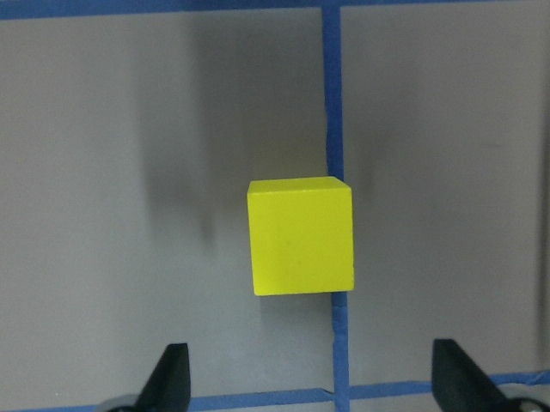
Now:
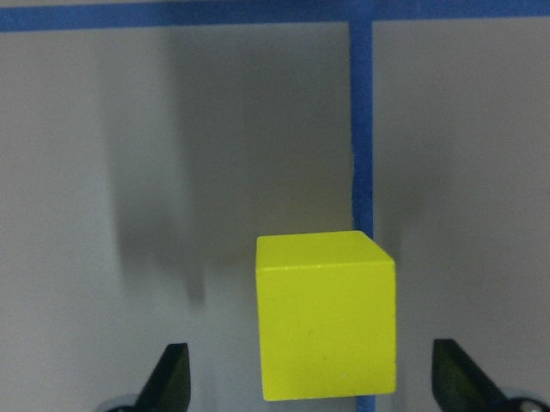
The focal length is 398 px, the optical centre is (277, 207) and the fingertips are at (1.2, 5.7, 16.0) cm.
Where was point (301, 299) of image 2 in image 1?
[280, 216]
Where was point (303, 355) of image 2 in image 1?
[283, 260]
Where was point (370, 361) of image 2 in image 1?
[334, 265]
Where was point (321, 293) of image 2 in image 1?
[296, 212]
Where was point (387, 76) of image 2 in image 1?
[352, 50]
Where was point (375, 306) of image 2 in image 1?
[336, 222]
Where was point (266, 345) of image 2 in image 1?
[256, 252]
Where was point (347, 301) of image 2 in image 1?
[316, 218]
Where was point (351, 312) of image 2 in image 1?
[318, 226]
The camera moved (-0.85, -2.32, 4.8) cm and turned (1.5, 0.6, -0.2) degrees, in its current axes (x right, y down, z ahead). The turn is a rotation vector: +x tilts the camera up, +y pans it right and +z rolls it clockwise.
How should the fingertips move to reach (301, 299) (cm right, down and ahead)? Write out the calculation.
Match in image 1: (280, 216)
Lens distortion: small
With the camera's turn undone = (280, 216) rotated by (-1.5, -0.6, 0.2) degrees = (276, 226)
Parallax in y = 226 - 299 = -73 px
Pixels from centre = 226 - 207 = 19 px
Depth = (focal length × move down - pixels from centre × move ahead) / parallax = (398 × (-2.32) - 19 × 4.8) / (-73) = (-923.36 - 91.2) / (-73) = -1014.56 / (-73) = 13.9 cm
Right of the camera = (x - centre x) × depth / focal length = (301 - 277) × 13.9 / 398 = 0.8 cm
Down from the camera = (y - centre y) × depth / focal length = (299 - 207) × 13.9 / 398 = 3.2 cm
From the fingertips = (right, down, depth) - fingertips = (0.8, 3.2, 13.9) - (1.2, 5.7, 16.0) = (-0.4, -2.5, -2.1) cm
Between the fingers? no
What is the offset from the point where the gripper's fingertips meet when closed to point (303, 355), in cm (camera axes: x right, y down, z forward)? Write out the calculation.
Match in image 1: (283, 260)
Lens distortion: small
With the camera's turn undone = (283, 260) rotated by (-1.5, -0.6, 0.2) degrees = (279, 271)
Parallax in y = 271 - 355 = -84 px
Pixels from centre = 271 - 207 = 64 px
Depth = (focal length × move down - pixels from centre × move ahead) / parallax = (398 × (-2.32) - 64 × 4.8) / (-84) = (-923.36 - 307.2) / (-84) = -1230.56 / (-84) = 14.6 cm
Right of the camera = (x - centre x) × depth / focal length = (303 - 277) × 14.6 / 398 = 1.0 cm
Down from the camera = (y - centre y) × depth / focal length = (355 - 207) × 14.6 / 398 = 5.4 cm
From the fingertips = (right, down, depth) - fingertips = (1.0, 5.4, 14.6) - (1.2, 5.7, 16.0) = (-0.2, -0.3, -1.4) cm
Between the fingers? yes
